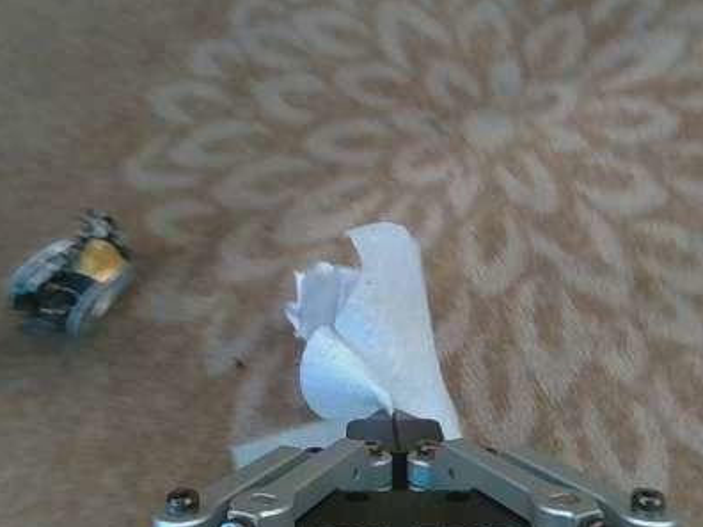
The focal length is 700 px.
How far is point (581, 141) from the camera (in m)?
0.412
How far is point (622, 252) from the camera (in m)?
0.375
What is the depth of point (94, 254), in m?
0.355
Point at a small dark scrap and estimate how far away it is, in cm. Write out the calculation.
Location: (71, 283)
Opposite edges: (22, 319), (123, 243)
Size in the image = √((123 − 22)² + (319 − 243)²) = 126 px
True size ≈ 6.5 cm
Depth = focal length × true size ÷ size in the image = 700 × 6.5 ÷ 126 = 36.1 cm
